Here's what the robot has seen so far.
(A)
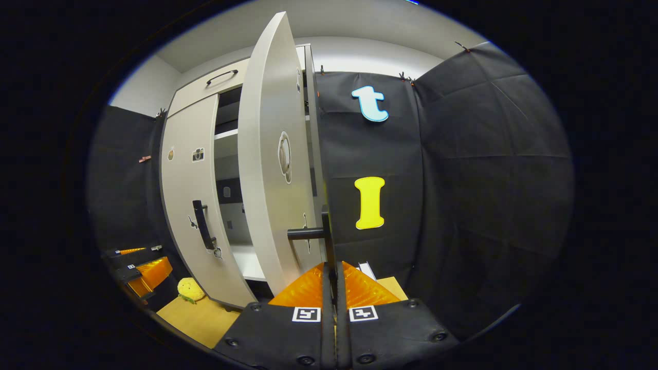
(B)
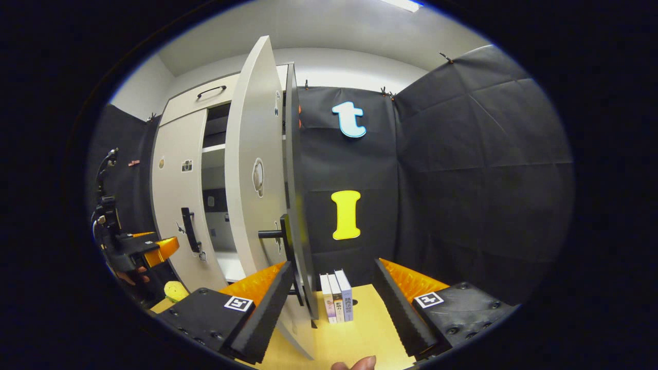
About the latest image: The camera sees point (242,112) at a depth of 131 mm.
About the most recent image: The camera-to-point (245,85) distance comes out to 129 mm.
